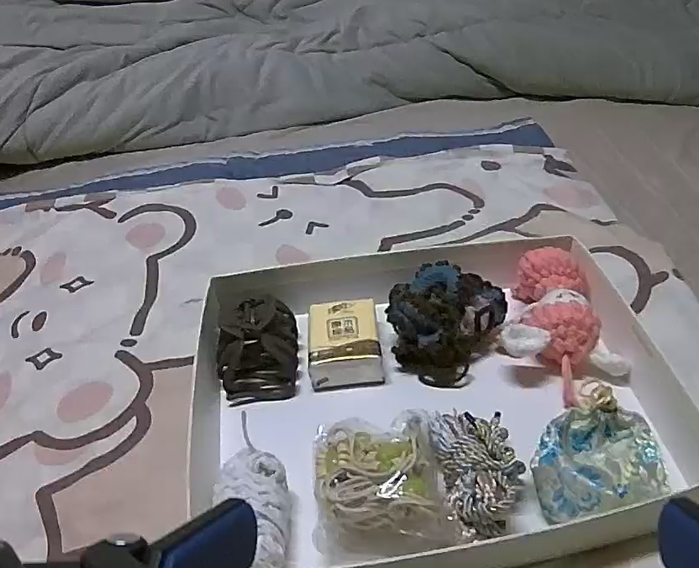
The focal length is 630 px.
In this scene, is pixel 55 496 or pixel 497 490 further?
pixel 55 496

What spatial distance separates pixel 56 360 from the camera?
19.98 inches

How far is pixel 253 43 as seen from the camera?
0.902 metres

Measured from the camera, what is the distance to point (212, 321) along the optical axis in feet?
1.619

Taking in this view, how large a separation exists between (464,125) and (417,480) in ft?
2.060

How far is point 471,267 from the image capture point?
1.760 ft

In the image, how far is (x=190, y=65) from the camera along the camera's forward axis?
871mm

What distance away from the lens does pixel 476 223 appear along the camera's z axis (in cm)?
63.4

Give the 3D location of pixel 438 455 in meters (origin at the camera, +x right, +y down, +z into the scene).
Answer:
(0.052, 0.102, 0.361)

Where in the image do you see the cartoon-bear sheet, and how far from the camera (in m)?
(31, 355), 0.514 m

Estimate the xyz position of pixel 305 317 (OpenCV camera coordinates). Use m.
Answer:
(-0.037, 0.028, 0.529)

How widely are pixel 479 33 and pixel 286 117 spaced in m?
0.322

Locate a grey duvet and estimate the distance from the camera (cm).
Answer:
(299,25), 94.4 cm

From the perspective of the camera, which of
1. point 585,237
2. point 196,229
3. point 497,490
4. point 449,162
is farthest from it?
point 449,162

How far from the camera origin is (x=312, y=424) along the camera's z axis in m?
0.439

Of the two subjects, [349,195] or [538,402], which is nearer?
[538,402]

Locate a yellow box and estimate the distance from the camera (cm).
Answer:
[347,344], 46.4 cm

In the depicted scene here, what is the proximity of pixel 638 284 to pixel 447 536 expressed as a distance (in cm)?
30.8

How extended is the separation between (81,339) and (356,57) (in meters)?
0.584

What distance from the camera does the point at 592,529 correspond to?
310 millimetres
